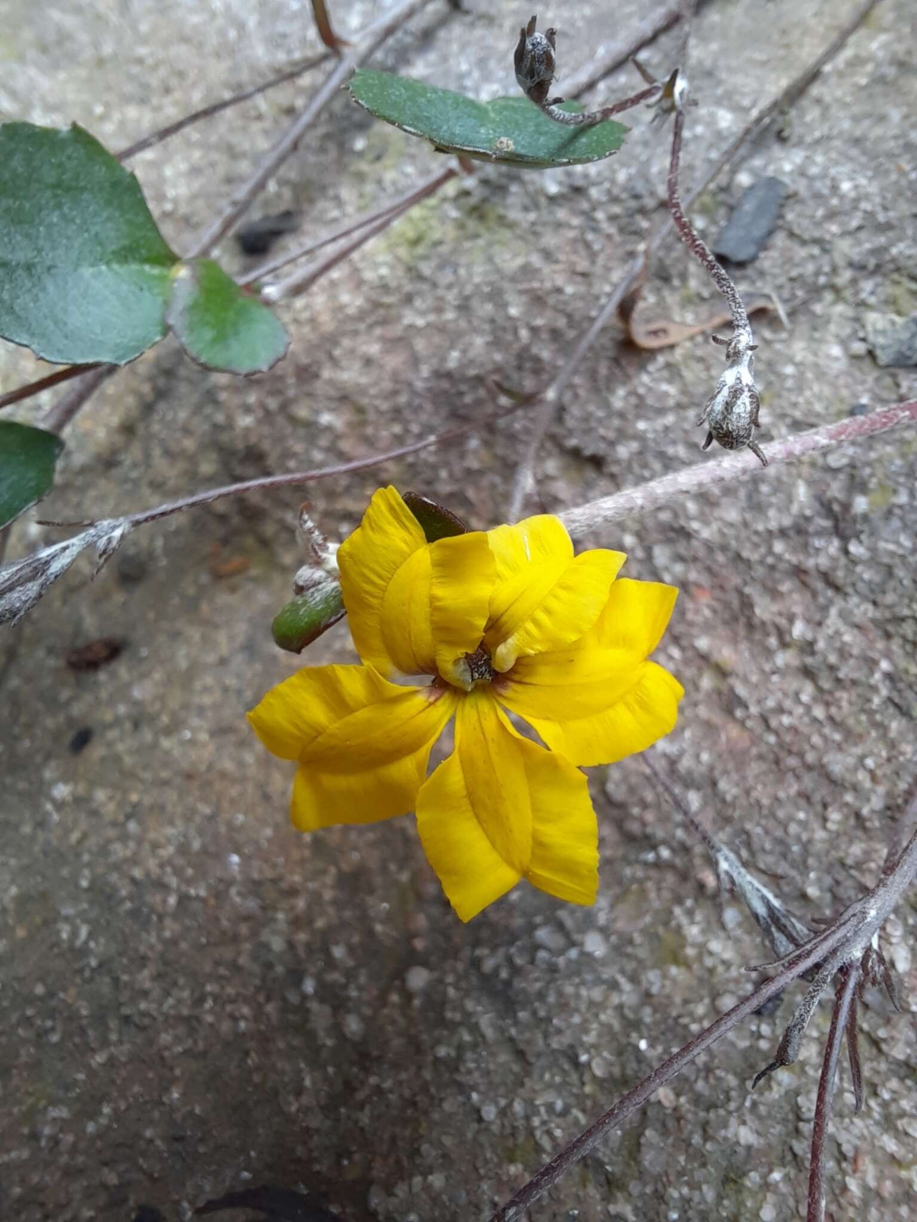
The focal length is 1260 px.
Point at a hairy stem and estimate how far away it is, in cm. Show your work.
Pixel: (694, 235)
Endpoints: (676, 110), (737, 330)
Size in the image = √((737 − 676)² + (330 − 110)²) = 228 px
Actual size ≈ 1.2 cm
Distance = focal length × actual size ÷ size in the image = 1260 × 1.2 ÷ 228 = 6.6 cm
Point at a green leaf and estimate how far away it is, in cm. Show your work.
Pixel: (485, 122)
Endpoints: (350, 90), (614, 151)
Size in the image = √((614 − 350)² + (151 − 90)²) = 271 px
Actual size ≈ 1.5 cm
Distance = focal length × actual size ÷ size in the image = 1260 × 1.5 ÷ 271 = 7.0 cm
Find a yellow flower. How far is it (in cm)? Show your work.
Pixel: (479, 678)
Endpoints: (299, 829), (622, 561)
Size in the image = √((622 − 299)² + (829 − 561)²) = 420 px
Actual size ≈ 2.0 cm
Distance = focal length × actual size ÷ size in the image = 1260 × 2.0 ÷ 420 = 6.0 cm
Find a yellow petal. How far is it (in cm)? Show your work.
Pixel: (505, 815)
Endpoints: (459, 703), (564, 898)
Size in the image = √((564 − 459)² + (898 − 703)²) = 221 px
Actual size ≈ 1.1 cm
Distance = focal length × actual size ÷ size in the image = 1260 × 1.1 ÷ 221 = 6.3 cm
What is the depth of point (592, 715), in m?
0.061
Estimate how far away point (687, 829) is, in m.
0.077
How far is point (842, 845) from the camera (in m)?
0.074
